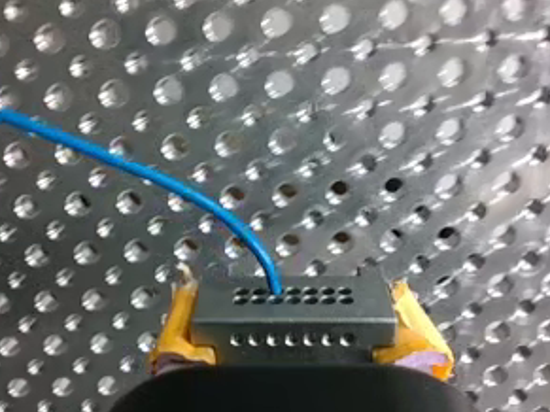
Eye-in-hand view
d(the spot at pixel (0,51), the spot at pixel (545,195)) (inches) = 8.0
d(the spot at pixel (84,348), the spot at pixel (293,169)) (inches) = 4.6
d(the spot at pixel (395,382), the spot at pixel (140,295)) (inches) = 6.5
the spot at pixel (0,51) observed depth (inches) = 8.1
